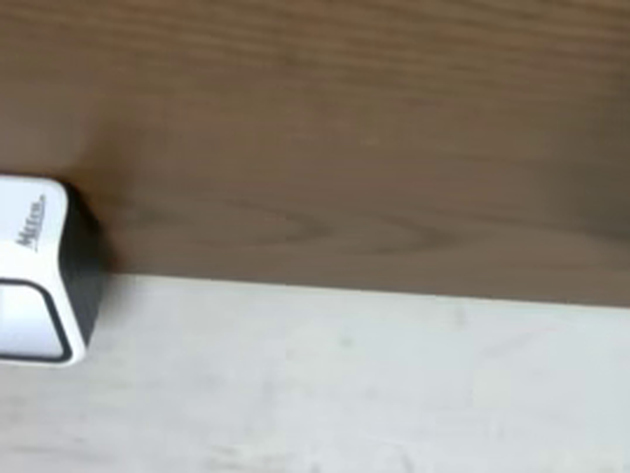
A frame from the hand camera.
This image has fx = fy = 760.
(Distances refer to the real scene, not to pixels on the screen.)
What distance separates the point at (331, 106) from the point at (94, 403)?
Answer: Roughly 31.9 cm
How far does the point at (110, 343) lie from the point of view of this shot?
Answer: Roughly 61.9 cm
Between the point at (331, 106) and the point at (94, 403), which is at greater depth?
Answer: The point at (94, 403)
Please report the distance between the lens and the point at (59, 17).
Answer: Roughly 37.0 cm
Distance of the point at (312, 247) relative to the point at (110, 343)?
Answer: Roughly 18.1 cm
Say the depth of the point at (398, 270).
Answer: Roughly 57.1 cm
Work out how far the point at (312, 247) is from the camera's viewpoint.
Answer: Roughly 55.2 cm
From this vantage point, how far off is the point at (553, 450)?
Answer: Roughly 55.3 cm
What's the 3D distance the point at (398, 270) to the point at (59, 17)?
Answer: Roughly 30.1 cm
